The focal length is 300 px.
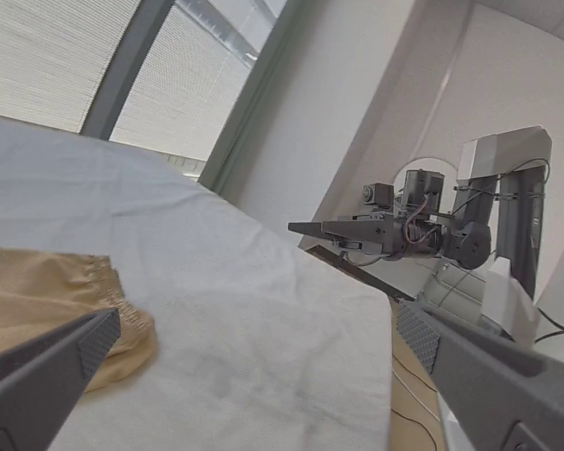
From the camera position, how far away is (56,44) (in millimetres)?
872

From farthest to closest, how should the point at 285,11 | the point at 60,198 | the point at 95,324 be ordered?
the point at 285,11
the point at 60,198
the point at 95,324

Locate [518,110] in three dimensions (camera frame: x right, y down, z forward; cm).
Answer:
(217.6, -91.7, 218.6)

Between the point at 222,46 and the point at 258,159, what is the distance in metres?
0.86

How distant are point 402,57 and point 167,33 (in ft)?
6.37

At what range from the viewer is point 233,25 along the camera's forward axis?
160.7 centimetres

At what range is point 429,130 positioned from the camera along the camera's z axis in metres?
2.46

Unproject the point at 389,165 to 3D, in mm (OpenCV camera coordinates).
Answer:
(981, -510, 2598)

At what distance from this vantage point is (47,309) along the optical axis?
310 mm

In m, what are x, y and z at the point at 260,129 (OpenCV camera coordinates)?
(-0.158, -0.718, 2.152)

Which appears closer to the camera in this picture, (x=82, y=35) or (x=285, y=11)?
(x=82, y=35)

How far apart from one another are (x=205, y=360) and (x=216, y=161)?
1790mm

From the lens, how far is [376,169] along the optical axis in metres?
2.62

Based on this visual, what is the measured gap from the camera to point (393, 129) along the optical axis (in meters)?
2.54

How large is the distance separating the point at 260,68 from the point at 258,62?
0.161 feet

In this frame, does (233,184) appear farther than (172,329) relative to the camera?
Yes

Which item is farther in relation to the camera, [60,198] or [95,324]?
[60,198]

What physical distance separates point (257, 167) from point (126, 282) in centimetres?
176.8

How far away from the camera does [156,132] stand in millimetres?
1588

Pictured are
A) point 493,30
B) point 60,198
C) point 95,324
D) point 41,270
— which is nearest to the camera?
point 95,324

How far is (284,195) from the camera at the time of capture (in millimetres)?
2168

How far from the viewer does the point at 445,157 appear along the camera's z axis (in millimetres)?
2454

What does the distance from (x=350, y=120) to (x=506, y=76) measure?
1732 millimetres
